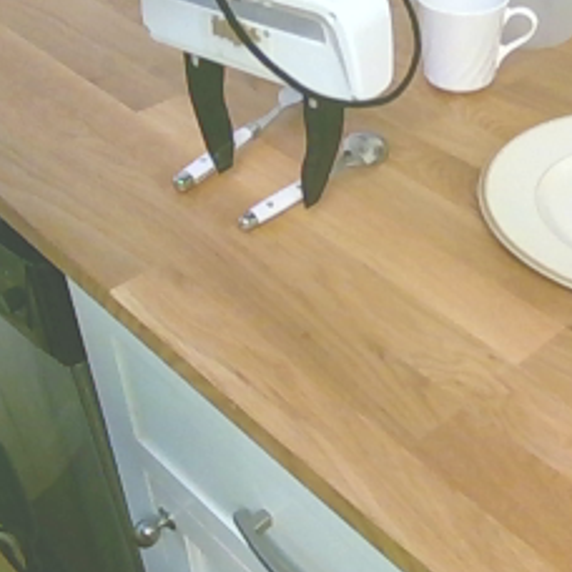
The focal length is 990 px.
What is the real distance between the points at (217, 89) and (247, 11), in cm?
8.4
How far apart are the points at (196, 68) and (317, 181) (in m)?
0.121
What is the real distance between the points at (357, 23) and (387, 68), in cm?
4.5
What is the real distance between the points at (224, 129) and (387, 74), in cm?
16.1
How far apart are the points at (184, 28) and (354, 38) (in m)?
0.154
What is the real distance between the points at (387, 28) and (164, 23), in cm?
17.7
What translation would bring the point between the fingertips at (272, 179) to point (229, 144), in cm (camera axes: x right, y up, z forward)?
-3.3, 2.7, 0.7
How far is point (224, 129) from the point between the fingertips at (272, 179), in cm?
5.1
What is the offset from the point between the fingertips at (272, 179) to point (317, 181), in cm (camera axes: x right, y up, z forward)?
3.8, -0.5, -3.9
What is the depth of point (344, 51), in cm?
61.2
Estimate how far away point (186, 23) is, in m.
0.688
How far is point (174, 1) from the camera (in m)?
0.685
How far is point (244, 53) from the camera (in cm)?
67.0
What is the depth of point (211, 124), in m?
0.736
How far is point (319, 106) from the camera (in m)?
0.663
